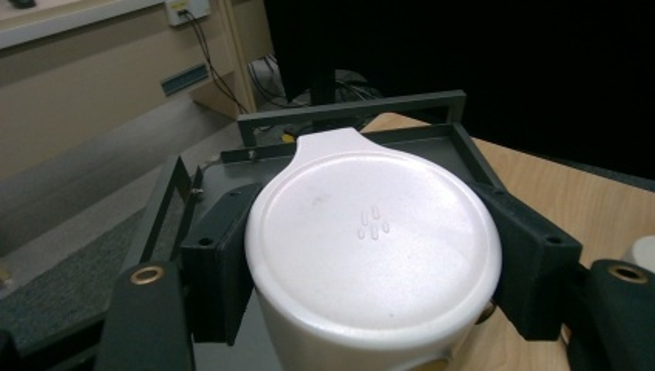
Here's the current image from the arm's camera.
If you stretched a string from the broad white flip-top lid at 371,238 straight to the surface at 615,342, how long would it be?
Roughly 4.5 centimeters.
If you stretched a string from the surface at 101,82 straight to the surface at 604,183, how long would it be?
Roughly 145.4 centimeters.
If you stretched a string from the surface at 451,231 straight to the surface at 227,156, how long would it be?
Roughly 36.4 centimeters.
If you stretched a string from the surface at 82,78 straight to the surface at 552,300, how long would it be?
Roughly 145.0 centimeters.
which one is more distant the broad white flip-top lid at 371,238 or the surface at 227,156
The surface at 227,156, I'd say.
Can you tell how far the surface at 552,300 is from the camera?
It's roughly 7.2 centimeters from the lens.
